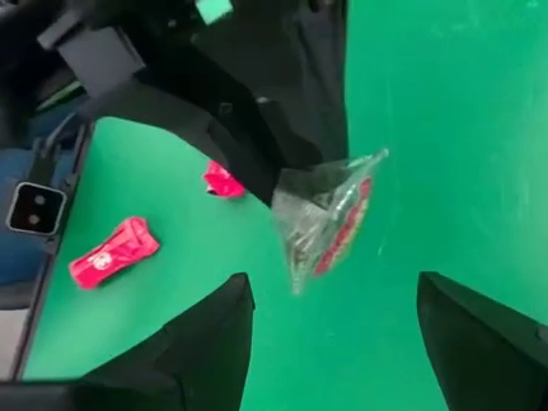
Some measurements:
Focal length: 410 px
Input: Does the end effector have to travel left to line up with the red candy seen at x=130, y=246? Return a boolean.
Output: true
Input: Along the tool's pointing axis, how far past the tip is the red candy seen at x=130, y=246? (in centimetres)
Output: 21 cm
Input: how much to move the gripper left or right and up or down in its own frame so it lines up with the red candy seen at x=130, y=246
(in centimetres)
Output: left 14 cm, then down 8 cm
